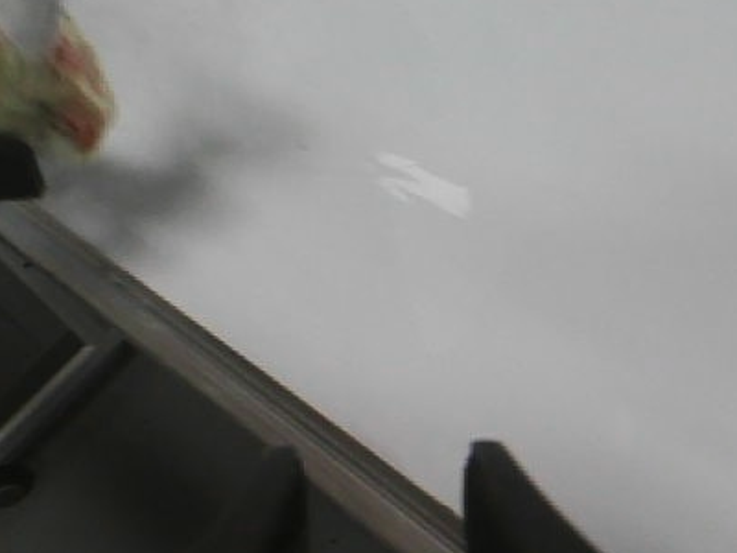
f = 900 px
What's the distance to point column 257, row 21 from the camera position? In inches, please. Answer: 10.7 inches
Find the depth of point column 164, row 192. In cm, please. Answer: 30.4 centimetres
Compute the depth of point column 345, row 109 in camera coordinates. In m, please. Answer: 0.252 metres
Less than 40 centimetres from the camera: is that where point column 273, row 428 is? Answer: yes
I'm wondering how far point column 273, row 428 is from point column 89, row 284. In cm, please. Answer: 10.1 centimetres
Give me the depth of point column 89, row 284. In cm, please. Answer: 33.0 centimetres
